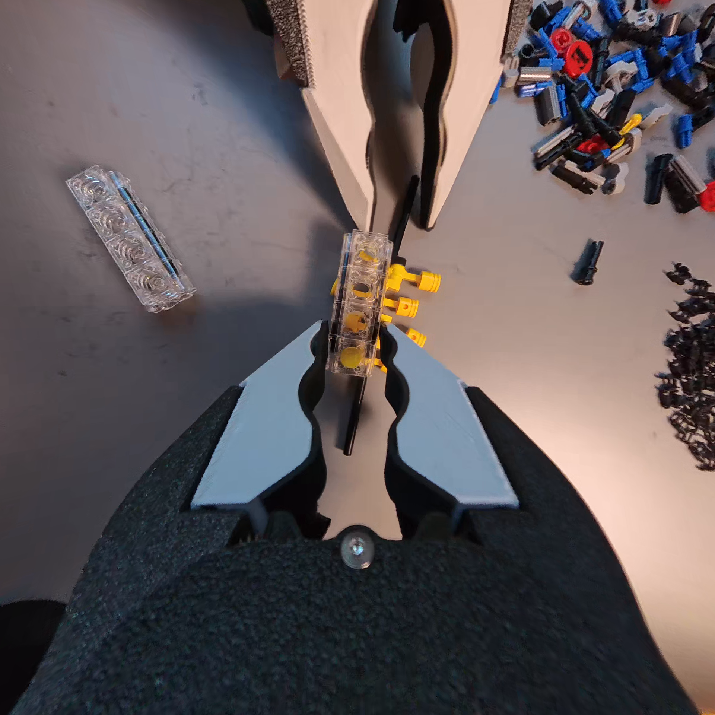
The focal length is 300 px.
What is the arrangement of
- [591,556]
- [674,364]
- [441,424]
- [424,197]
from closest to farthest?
[591,556] → [441,424] → [424,197] → [674,364]

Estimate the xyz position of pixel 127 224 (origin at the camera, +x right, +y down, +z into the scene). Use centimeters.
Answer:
(-10.7, -6.2, 14.0)

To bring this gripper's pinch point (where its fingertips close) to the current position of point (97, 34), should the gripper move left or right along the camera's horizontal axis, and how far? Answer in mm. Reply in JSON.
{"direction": "left", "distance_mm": 133}

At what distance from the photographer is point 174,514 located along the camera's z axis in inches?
2.39

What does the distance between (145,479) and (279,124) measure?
0.574 feet

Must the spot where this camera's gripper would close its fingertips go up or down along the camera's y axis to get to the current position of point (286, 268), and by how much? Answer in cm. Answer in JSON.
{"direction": "up", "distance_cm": 3.3}

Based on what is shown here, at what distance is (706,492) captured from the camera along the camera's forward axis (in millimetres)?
171

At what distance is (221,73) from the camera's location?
0.156m

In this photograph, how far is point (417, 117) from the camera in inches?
6.33

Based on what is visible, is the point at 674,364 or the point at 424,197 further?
the point at 674,364

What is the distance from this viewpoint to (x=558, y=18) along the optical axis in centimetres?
15.7

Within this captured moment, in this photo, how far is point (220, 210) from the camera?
6.22 inches

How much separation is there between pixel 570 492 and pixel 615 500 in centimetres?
15.3

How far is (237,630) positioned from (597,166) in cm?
22.8

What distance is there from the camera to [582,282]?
16.3 cm

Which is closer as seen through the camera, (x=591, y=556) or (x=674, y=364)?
(x=591, y=556)

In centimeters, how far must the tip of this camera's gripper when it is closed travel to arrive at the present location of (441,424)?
8.1

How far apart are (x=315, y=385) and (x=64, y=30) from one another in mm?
226

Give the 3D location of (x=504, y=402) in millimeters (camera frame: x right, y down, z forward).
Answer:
(81, 25, 166)

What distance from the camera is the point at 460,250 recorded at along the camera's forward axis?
0.163 m

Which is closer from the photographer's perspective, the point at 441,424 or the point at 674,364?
the point at 441,424

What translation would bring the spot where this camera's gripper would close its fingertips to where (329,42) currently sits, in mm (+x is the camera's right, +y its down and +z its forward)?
(-9, -88, -55)

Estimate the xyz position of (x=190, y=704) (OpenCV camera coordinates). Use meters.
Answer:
(-0.021, 0.043, 0.037)

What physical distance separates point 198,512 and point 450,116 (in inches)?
6.11

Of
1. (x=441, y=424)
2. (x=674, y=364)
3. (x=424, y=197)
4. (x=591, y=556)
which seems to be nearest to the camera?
(x=591, y=556)

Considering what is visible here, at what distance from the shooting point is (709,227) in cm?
16.8

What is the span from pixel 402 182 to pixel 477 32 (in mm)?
63
